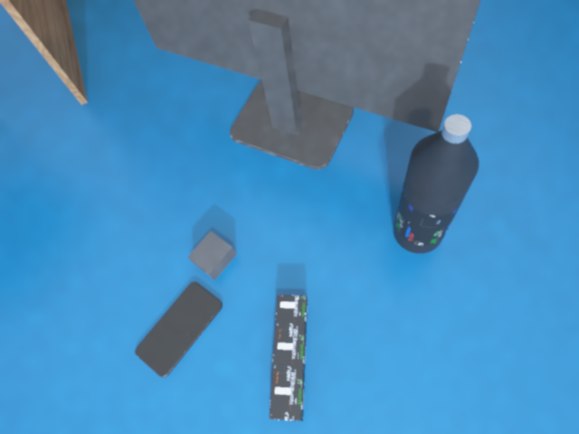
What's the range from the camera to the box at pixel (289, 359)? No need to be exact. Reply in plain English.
The box at pixel (289, 359) is at a depth of 71 cm.
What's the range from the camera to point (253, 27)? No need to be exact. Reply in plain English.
Point (253, 27) is at a depth of 70 cm.
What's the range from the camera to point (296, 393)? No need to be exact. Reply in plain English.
Point (296, 393) is at a depth of 69 cm.
